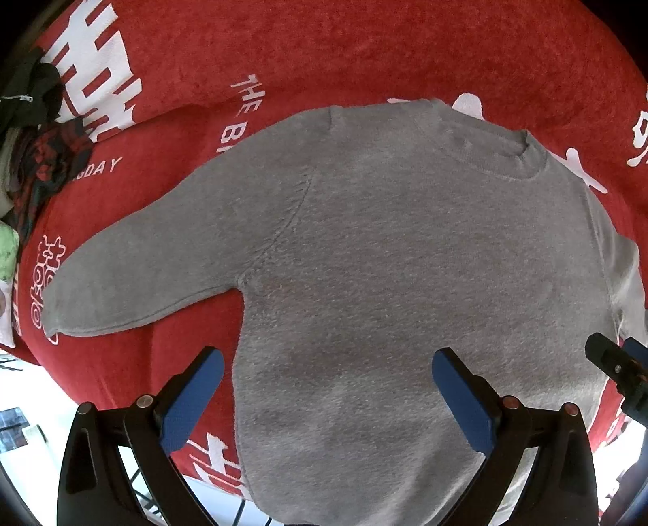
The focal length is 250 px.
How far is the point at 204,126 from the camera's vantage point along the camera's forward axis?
0.187 metres

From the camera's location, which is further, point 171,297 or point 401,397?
point 171,297

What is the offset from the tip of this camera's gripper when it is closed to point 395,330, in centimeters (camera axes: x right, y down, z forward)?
(4.4, 0.0, 1.8)

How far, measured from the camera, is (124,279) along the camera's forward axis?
171 millimetres

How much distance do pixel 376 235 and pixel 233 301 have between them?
0.365ft

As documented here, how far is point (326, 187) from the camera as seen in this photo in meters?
0.174

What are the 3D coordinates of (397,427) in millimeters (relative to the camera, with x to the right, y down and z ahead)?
(46, 99, 134)

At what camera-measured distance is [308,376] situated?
15.2cm

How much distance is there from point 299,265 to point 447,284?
100mm

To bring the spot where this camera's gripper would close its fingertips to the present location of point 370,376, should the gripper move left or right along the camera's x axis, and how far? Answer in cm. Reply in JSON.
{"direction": "right", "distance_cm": 2.8}

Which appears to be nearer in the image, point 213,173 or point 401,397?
point 401,397

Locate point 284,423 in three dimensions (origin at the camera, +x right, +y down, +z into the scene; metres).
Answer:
(-0.029, 0.104, 0.151)

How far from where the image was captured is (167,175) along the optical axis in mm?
179

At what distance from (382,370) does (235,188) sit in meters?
0.171

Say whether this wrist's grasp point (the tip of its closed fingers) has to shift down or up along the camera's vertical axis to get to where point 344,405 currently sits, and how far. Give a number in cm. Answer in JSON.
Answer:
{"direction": "down", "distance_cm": 5.0}

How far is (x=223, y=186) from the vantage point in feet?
0.600

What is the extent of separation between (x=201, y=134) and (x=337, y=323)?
20.4cm

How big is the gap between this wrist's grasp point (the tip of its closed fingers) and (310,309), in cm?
3.4

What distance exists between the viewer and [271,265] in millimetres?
171

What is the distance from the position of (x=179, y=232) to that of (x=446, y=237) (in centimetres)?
20.5

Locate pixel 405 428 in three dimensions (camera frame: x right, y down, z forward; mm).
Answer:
(51, 99, 132)

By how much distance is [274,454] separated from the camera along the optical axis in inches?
5.86

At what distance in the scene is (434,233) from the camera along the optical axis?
16.1 centimetres

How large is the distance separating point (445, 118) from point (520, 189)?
8.5 centimetres
